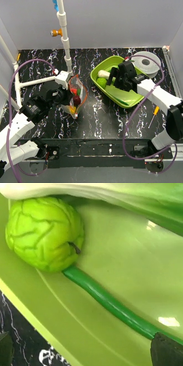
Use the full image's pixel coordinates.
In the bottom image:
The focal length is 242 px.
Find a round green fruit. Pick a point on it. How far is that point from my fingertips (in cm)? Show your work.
Where the fingertips would meet: at (81, 337), depth ≈ 14.9 cm
Round green fruit: at (44, 233), depth ≈ 19.3 cm
Forward = object depth - fingertip depth = 19.3 - 14.9 = 4.4 cm
Right of the fingertips ≈ -3.0 cm
Down from the fingertips ≈ -7.8 cm
Distance = √(forward² + right² + down²) = √(4.4² + (-3.0)² + (-7.8)²) = 9.4 cm
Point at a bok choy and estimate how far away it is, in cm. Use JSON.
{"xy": [182, 197], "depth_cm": 15.6}
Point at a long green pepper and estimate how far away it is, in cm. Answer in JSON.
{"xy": [109, 306], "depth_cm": 23.9}
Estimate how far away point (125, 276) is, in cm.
23.9
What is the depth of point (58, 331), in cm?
20.1
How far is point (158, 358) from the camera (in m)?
0.132
